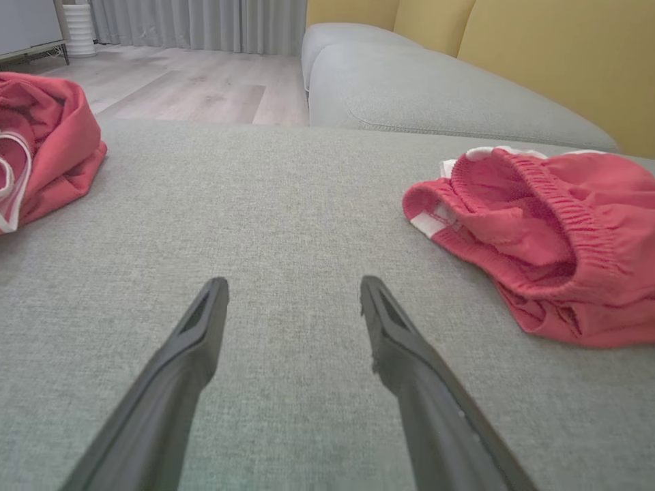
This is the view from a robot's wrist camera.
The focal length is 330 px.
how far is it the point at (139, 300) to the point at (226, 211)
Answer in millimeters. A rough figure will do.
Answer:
86
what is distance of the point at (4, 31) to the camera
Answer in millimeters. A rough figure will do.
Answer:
1634
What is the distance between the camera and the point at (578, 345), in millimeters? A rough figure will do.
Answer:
174
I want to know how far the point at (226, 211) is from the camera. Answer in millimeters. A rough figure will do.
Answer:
223
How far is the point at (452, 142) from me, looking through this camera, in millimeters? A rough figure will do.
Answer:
396
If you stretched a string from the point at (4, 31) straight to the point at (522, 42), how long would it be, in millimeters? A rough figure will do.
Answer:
2512
